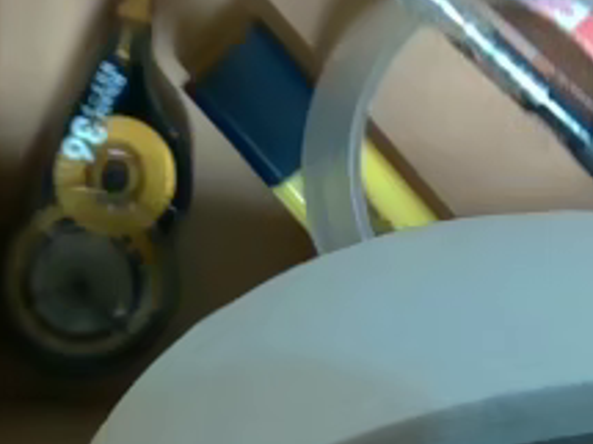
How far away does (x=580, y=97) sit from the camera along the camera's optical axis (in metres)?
0.218

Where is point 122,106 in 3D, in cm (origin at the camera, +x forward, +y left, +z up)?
(21.3, 4.2, 2.8)

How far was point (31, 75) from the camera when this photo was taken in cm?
21.8

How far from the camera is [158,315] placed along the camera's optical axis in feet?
0.741

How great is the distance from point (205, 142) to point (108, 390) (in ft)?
0.228

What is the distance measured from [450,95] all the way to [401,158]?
1.9 cm

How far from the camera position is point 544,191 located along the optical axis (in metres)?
0.248

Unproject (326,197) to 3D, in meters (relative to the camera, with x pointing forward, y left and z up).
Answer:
(0.213, -0.006, 0.005)

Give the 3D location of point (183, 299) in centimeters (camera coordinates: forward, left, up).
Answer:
(23.5, 3.0, -2.0)

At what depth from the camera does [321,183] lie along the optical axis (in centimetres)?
21.4

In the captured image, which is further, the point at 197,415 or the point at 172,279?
the point at 172,279

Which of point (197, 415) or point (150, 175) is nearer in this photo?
point (197, 415)

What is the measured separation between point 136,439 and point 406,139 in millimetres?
169

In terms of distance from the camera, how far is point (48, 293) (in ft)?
0.712

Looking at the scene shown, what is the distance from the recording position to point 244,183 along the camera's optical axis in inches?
9.17

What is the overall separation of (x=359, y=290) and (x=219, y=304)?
161 millimetres

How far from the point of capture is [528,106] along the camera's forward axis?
0.715 feet

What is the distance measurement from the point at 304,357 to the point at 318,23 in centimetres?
16.8

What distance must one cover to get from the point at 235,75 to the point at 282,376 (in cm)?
15.0

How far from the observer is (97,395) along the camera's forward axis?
0.759 ft
